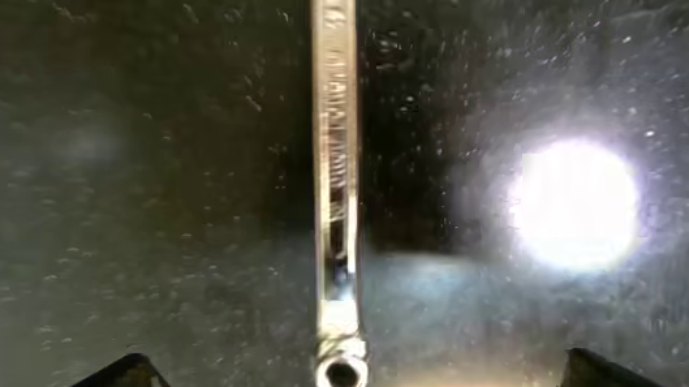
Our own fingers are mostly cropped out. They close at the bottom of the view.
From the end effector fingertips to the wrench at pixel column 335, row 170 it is 5.9 centimeters.
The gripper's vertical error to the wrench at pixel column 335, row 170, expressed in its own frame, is 3.3 centimeters up.
